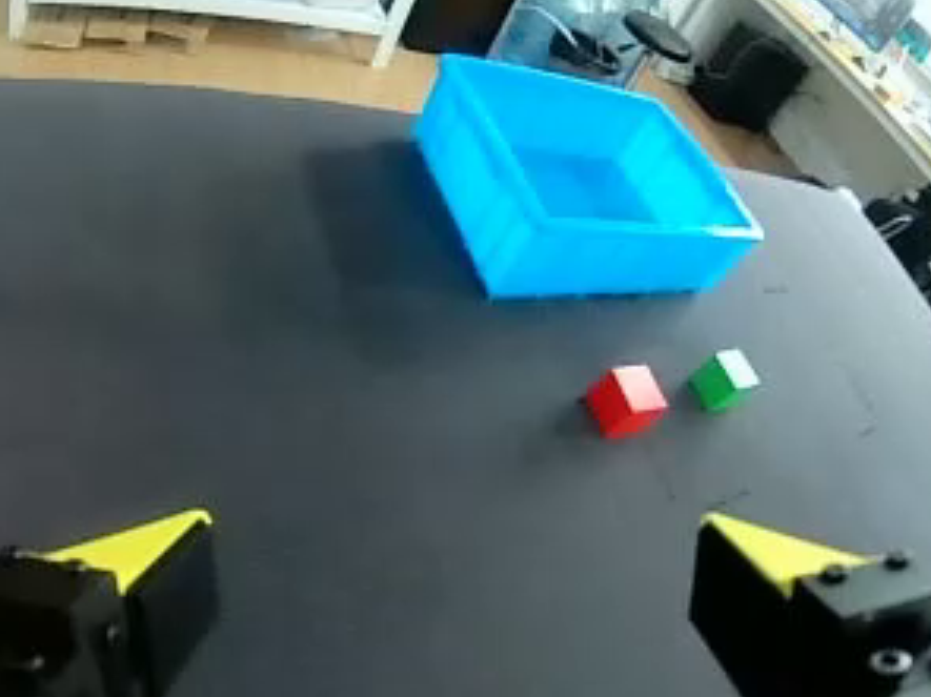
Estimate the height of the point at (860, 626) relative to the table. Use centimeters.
approximately 22.0 cm

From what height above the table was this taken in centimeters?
approximately 26.6 cm

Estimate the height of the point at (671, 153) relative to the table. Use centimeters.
approximately 5.2 cm

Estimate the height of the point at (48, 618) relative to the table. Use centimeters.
approximately 18.1 cm

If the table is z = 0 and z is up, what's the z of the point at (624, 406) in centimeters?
approximately 2.2 cm

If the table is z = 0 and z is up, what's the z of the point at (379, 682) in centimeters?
approximately 0.0 cm

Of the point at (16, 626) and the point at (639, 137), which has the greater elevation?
the point at (16, 626)

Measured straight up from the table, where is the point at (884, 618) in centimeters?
approximately 22.1 cm

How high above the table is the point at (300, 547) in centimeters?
approximately 0.0 cm

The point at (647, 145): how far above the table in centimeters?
approximately 3.9 cm

